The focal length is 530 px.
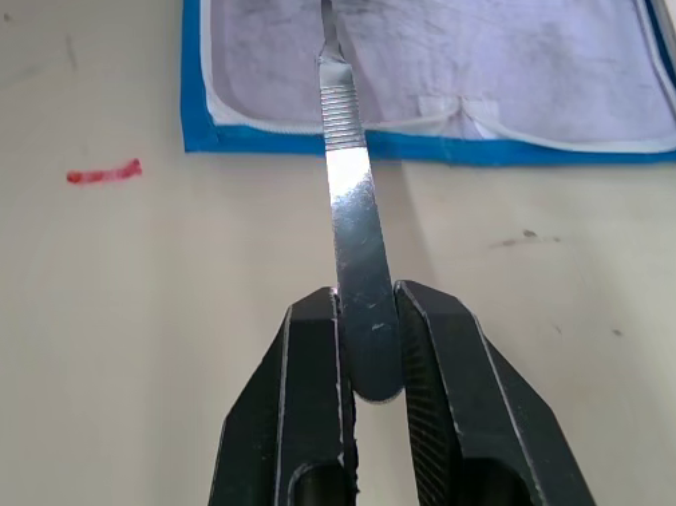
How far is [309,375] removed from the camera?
0.069 meters

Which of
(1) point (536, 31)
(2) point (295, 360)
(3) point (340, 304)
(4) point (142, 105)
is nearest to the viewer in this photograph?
(2) point (295, 360)

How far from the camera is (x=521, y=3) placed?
0.211m

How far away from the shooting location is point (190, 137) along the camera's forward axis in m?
0.164

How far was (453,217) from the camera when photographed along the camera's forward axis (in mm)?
180

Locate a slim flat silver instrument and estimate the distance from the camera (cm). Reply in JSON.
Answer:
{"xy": [346, 177], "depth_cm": 11.8}

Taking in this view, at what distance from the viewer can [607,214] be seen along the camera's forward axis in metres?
0.195

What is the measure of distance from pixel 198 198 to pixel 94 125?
0.042m

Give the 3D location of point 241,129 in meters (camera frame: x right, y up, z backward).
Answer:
(-0.031, 0.039, -0.167)

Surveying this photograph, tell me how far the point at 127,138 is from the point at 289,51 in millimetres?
61

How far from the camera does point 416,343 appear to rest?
80 millimetres

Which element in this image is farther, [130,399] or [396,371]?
[130,399]

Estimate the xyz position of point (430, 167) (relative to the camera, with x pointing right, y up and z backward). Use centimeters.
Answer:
(3.2, 2.9, -18.4)

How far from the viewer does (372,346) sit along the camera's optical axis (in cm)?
9.0

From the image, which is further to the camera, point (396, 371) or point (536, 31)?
point (536, 31)

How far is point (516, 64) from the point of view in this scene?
0.199 meters

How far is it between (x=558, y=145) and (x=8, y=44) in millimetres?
188

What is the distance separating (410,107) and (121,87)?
0.097m
